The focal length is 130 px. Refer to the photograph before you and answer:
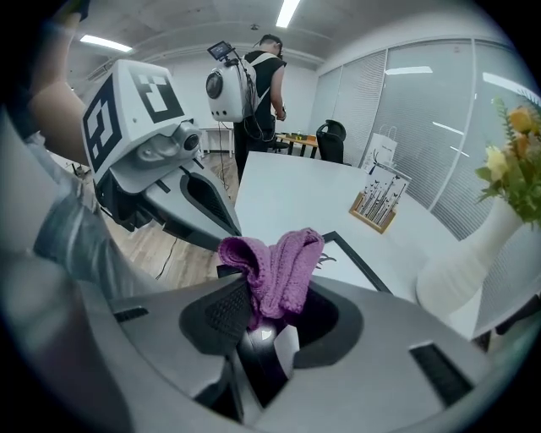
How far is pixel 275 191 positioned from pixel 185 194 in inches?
10.15

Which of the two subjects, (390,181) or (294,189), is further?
(294,189)

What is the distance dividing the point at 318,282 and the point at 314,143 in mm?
2238

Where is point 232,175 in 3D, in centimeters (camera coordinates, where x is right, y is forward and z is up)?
(-75.5, 228.7, 70.6)

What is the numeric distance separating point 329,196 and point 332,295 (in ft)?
1.12

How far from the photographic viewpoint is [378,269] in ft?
0.57

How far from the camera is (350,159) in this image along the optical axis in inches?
70.19

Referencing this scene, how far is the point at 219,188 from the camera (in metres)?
0.15

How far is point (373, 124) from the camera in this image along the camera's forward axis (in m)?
1.26

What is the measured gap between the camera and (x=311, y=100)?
8.889 feet

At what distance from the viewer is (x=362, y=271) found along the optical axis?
162mm

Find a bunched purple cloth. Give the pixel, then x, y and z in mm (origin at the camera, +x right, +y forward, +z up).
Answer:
(275, 262), at (2, 90, -36)

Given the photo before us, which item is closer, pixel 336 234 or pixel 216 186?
pixel 216 186

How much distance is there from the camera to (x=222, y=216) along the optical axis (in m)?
0.14

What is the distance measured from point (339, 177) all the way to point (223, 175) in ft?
7.12

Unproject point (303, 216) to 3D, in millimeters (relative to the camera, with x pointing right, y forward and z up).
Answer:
(67, 266, -8)

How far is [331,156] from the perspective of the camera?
1.03 meters

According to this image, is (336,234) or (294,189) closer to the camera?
(336,234)
